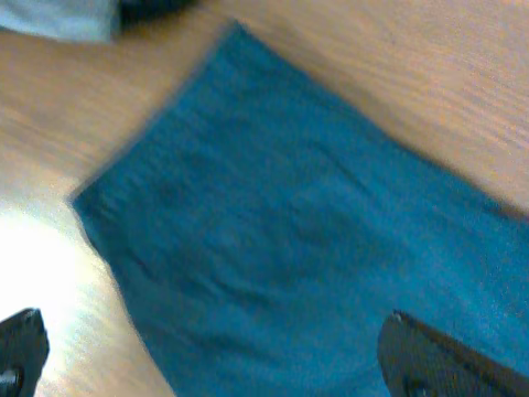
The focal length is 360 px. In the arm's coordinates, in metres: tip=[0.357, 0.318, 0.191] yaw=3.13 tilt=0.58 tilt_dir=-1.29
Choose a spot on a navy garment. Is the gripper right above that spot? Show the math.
Navy garment: pixel (276, 227)
Spot straight below the gripper: (259, 270)
Offset right in the image: about 0.014 m
Offset up in the image: about 0.034 m
Image right, in the arm's axes = (cos(yaw), sin(yaw)) = (cos(3.13), sin(3.13)) = (-1.000, 0.012)
Image up, in the arm's axes = (-sin(yaw), cos(yaw)) = (-0.012, -1.000)
Move = offset right * image right + offset up * image up = 0.014 * (-1.000, 0.012) + 0.034 * (-0.012, -1.000) = (-0.014, -0.034) m
Goal = tip + move = (0.357, 0.318) + (-0.014, -0.034) = (0.343, 0.284) m
Length of the move = sqrt((-0.014)^2 + (-0.034)^2) = 0.037 m
Lined up (within 0.02 m)? 0.037 >= 0.02, so no
